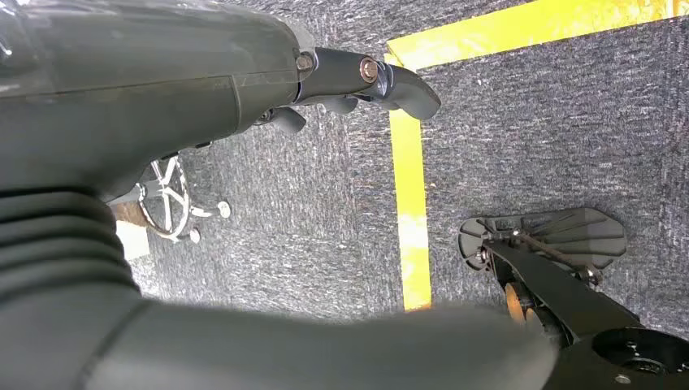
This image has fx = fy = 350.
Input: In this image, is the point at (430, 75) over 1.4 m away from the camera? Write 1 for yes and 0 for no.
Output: 0
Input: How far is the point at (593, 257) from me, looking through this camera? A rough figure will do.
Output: approximately 65 cm
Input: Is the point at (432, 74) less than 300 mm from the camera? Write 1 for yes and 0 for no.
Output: 0
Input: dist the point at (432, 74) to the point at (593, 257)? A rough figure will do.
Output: approximately 47 cm
